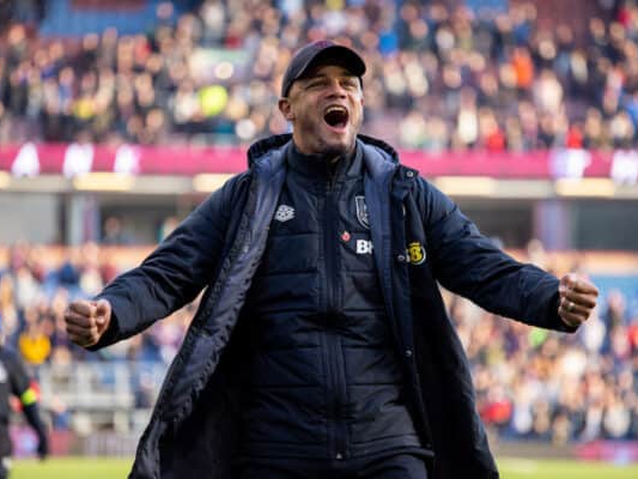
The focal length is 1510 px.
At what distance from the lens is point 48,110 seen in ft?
100

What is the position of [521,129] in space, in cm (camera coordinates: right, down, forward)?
(433, -234, 3237)

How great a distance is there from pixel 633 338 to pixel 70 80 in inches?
492

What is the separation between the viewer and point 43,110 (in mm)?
30636

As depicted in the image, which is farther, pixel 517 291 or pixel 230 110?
pixel 230 110

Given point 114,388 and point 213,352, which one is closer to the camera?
point 213,352

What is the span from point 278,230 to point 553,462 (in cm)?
2001

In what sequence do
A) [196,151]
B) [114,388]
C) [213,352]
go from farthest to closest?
[196,151]
[114,388]
[213,352]

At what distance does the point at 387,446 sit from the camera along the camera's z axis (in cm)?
517

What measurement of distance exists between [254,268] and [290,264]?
0.13 m

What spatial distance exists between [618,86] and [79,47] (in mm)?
12296

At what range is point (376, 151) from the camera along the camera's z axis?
5.70 metres

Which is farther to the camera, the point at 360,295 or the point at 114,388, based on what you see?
the point at 114,388

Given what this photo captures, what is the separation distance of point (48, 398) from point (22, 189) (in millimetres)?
7363

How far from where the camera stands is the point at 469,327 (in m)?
27.9

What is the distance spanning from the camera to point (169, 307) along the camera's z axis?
5411mm

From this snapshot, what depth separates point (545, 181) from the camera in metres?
32.1

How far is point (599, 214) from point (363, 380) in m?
28.4

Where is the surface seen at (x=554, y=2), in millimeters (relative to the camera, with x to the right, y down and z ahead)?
(6097, -6113, 39113)

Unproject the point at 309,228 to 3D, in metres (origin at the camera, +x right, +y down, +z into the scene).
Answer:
(-0.03, -0.04, 5.39)

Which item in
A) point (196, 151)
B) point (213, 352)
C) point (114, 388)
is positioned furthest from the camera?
point (196, 151)

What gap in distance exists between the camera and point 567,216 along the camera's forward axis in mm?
32646

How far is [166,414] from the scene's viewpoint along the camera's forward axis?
16.8ft
